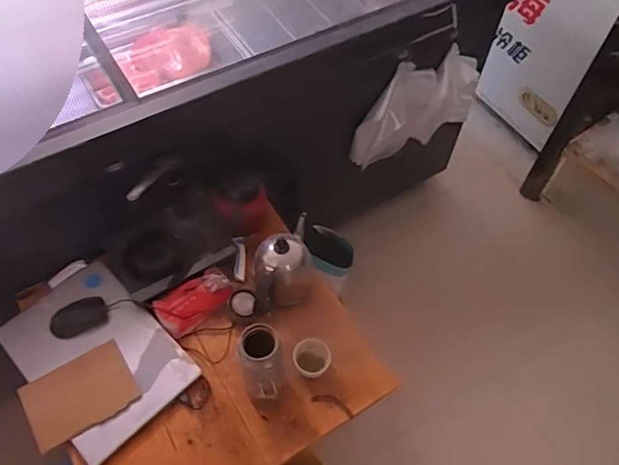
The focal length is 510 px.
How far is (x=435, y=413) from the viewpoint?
156.9 cm

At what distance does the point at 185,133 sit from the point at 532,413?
1291 mm

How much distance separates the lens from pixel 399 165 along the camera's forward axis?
5.045 ft

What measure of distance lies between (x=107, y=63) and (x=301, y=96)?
150.7cm

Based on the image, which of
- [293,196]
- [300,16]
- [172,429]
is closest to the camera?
[172,429]

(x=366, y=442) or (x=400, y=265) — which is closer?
(x=366, y=442)

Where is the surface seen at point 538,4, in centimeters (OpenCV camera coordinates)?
(81.9, -81.7, 183.5)

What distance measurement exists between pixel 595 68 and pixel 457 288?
2.645ft

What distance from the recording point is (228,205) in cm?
112.7

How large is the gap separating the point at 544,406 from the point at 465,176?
3.011ft

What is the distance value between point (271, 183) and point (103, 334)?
52.3 centimetres

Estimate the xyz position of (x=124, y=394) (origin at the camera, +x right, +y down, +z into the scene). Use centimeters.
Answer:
(-35.3, 31.0, 97.9)

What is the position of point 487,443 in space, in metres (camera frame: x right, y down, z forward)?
(0.530, 0.629, 1.529)

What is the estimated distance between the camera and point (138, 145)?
99.8 cm

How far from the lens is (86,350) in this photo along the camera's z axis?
3.367 ft

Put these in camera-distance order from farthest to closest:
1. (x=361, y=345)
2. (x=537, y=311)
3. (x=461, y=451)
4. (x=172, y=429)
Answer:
(x=537, y=311), (x=461, y=451), (x=361, y=345), (x=172, y=429)

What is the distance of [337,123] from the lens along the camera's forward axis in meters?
1.28

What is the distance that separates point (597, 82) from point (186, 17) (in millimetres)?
1276

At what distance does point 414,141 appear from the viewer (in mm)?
1504

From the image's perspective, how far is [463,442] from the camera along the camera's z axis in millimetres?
1533

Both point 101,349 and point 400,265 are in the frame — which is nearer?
point 101,349

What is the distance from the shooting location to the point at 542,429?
153.0 cm

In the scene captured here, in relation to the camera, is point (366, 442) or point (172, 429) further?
point (366, 442)
